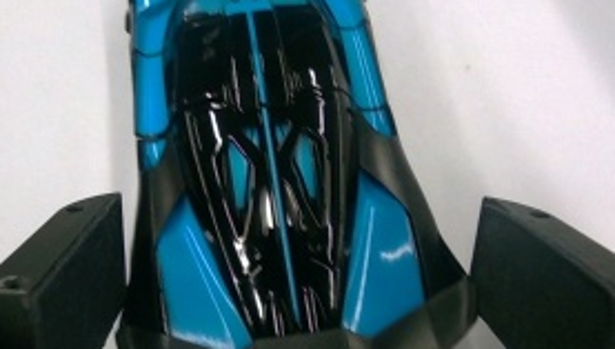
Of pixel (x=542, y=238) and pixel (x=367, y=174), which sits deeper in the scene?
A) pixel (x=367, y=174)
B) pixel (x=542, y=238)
A
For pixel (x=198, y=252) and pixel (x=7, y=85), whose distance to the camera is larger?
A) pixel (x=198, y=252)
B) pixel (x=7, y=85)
B
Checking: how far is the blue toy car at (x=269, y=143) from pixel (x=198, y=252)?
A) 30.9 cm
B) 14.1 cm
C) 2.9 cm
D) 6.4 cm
C
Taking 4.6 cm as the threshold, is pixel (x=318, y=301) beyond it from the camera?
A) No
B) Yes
B
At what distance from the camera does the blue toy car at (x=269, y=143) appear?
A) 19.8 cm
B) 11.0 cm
B
